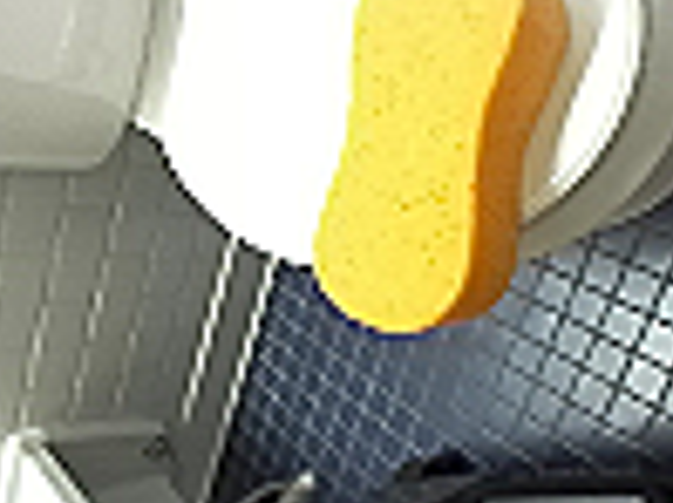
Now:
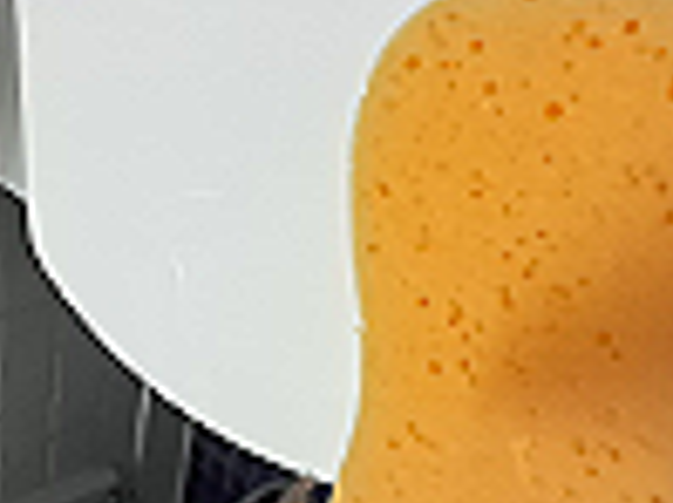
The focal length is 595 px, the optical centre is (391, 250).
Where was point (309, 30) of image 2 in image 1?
out of view
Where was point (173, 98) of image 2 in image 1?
[269, 46]
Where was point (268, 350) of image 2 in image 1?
[303, 190]
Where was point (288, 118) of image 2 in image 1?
[332, 48]
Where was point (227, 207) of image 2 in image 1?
[292, 105]
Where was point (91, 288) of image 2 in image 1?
[198, 173]
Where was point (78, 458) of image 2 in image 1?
[137, 402]
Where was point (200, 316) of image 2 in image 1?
[265, 177]
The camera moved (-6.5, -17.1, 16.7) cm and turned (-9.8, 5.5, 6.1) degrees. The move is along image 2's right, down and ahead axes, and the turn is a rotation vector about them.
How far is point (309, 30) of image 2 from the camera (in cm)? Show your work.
In image 1: out of view, so can't triangulate
Depth: about 25.0 cm
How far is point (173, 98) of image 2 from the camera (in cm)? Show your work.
In image 1: (269, 46)
Lens distortion: small
Without the rotation = (269, 46) rotated by (9.8, -5.5, -6.1) degrees = (167, -64)
Shift in y = -64 - 98 = -162 px
Pixels from centre = -64 - 250 = -314 px
Depth = (focal length * move down - pixels from centre * move ahead) / shift = (595 * (-17.1) - (-314) * 16.7) / (-162) = (-10174.5 - (-5243.8)) / (-162) = -4930.7 / (-162) = 30.4 cm
